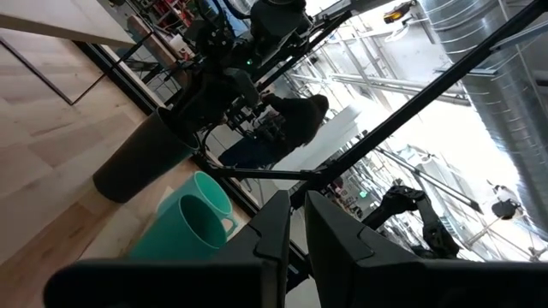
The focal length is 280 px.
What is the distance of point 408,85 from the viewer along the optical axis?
3.697 meters

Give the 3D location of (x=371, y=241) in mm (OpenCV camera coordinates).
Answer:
(23, 20, 66)

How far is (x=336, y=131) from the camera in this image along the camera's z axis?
14.077 feet

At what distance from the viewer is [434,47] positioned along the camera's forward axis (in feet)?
10.367

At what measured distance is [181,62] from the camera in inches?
66.83

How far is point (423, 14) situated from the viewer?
3.013m

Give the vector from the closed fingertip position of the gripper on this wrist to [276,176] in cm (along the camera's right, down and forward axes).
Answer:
(-0.7, 3.8, 68.1)

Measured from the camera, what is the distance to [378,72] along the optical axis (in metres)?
4.175

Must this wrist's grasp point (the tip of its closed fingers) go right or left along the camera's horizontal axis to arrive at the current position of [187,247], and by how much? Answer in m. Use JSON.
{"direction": "left", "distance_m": 0.102}

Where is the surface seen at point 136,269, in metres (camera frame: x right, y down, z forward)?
(-0.017, 0.014, 0.034)

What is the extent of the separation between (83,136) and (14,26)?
240 millimetres

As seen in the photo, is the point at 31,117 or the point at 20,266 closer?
the point at 20,266

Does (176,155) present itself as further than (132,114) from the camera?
No

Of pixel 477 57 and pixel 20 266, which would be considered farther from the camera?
pixel 477 57

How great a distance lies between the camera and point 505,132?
2507mm

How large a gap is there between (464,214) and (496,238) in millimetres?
482

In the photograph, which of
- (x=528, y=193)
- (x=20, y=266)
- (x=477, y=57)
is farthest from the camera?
(x=528, y=193)

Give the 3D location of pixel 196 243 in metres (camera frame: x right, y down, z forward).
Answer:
(-0.083, 0.091, 0.289)

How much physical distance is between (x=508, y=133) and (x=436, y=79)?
2.423m

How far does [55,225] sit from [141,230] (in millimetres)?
115

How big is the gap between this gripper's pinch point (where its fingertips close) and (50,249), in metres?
0.275

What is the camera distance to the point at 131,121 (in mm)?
589

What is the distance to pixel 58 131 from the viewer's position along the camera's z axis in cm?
37.7

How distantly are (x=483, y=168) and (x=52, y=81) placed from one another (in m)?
4.247

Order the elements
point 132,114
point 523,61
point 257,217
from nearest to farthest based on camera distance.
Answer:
point 257,217, point 132,114, point 523,61

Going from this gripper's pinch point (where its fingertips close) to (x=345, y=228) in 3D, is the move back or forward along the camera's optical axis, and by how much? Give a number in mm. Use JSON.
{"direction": "back", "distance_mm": 37}

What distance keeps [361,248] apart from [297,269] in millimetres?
906
